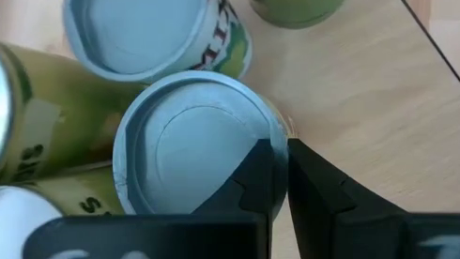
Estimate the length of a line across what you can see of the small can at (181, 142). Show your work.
Actual size ≈ 6.2 cm
Endpoints: (115, 142), (286, 142)
Size in the image = 286 - 115 = 171 px
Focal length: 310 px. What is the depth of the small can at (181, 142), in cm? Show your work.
Distance from the camera = focal length · actual size / size in the image = 310 · 6.2 / 171 = 11.2 cm
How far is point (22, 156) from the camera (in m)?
0.12
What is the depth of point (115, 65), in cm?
12.5
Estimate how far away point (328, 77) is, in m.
0.18
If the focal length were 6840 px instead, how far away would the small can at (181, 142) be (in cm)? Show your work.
Distance from the camera = focal length · actual size / size in the image = 6840 · 6.2 / 171 = 248.0 cm
